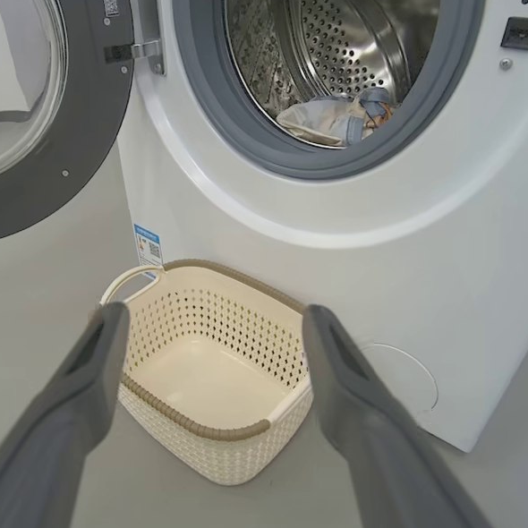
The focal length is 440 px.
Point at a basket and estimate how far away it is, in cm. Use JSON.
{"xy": [216, 394], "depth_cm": 59.4}
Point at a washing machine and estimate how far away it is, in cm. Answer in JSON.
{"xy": [307, 116], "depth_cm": 55.7}
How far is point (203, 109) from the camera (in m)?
0.537
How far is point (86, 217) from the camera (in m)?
1.007
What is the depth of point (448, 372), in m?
0.446
